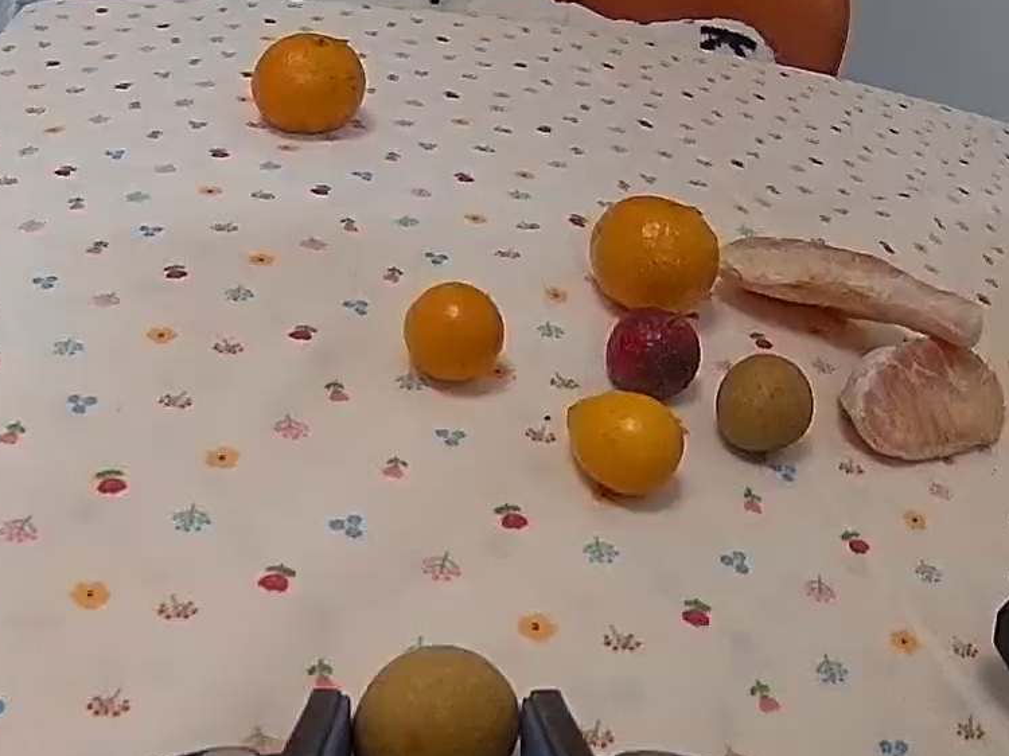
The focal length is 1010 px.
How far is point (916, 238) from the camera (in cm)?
39.5
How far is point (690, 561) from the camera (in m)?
0.222
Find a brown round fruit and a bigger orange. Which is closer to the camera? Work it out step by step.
Brown round fruit: pixel (763, 400), depth: about 24.6 cm
Bigger orange: pixel (307, 78), depth: about 34.4 cm
Compare the depths: 24.6 < 34.4
Closer to the camera: brown round fruit
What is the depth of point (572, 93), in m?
0.448
